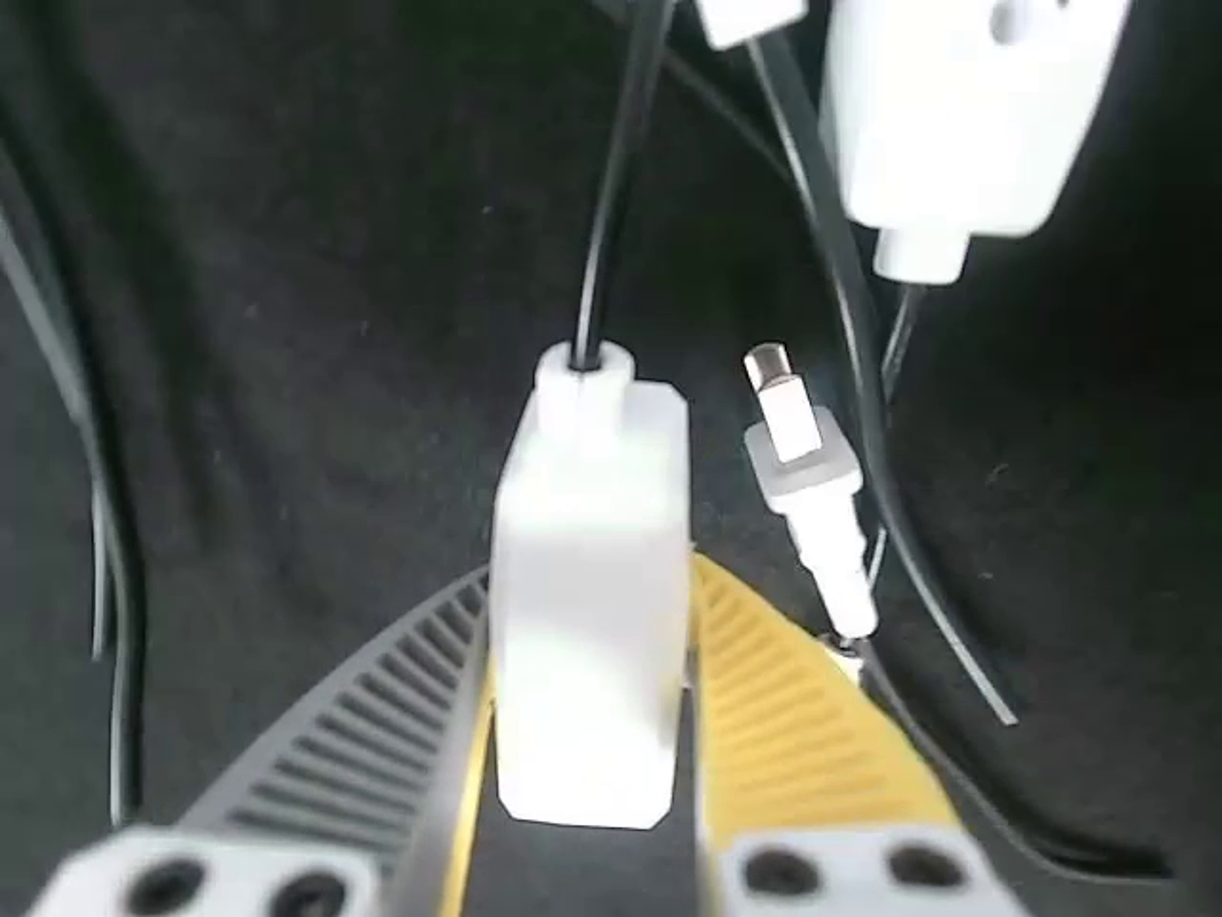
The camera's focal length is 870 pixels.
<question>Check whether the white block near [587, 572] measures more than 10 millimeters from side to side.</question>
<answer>Yep</answer>
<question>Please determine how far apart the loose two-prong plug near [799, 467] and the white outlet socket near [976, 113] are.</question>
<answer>Approximately 52 millimeters.</answer>
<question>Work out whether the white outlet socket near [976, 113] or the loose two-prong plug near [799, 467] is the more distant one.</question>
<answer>The loose two-prong plug is the more distant one.</answer>
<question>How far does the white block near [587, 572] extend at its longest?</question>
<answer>I'd put the white block near [587, 572] at 58 millimeters.</answer>
